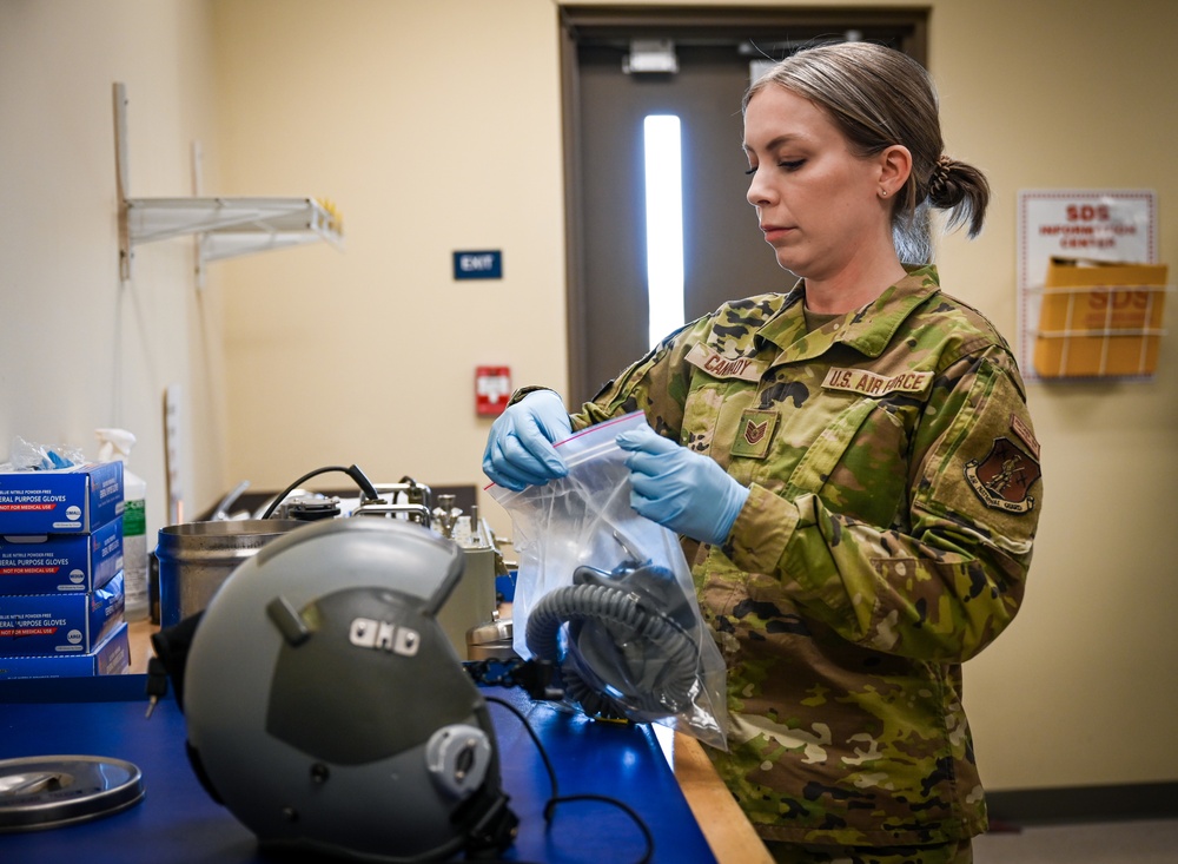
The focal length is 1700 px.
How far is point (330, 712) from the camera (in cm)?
150.7
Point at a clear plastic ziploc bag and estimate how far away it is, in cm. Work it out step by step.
Position in the image: (613, 597)
Edge pixels: (556, 446), (712, 745)
Apparent span = √((712 − 556)² + (745 − 446)²) = 337 px
Physical span ≈ 37.4 cm
Depth = focal length × physical span / apparent span = 1700 × 37.4 / 337 = 188.7 cm
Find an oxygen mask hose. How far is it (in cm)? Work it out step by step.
Position in the image: (620, 641)
Edge pixels: (546, 594), (694, 690)
Apparent span = √((694 − 546)² + (690 − 594)²) = 176 px
Physical span ≈ 19.2 cm
Depth = focal length × physical span / apparent span = 1700 × 19.2 / 176 = 185.5 cm
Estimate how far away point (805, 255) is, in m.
2.148
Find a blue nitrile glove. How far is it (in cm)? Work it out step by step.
Position in the image: (680, 487)
Edge pixels: (617, 437), (732, 526)
Apparent span = √((732 − 617)² + (526 − 437)²) = 145 px
Physical span ≈ 16.0 cm
Depth = focal length × physical span / apparent span = 1700 × 16.0 / 145 = 187.6 cm
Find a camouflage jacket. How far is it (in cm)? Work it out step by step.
Position in the image: (851, 546)
Edge pixels: (799, 287), (874, 843)
Apparent span = √((874 − 799)² + (843 − 287)²) = 561 px
Physical span ≈ 66.8 cm
Depth = focal length × physical span / apparent span = 1700 × 66.8 / 561 = 202.4 cm
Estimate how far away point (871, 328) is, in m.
2.103
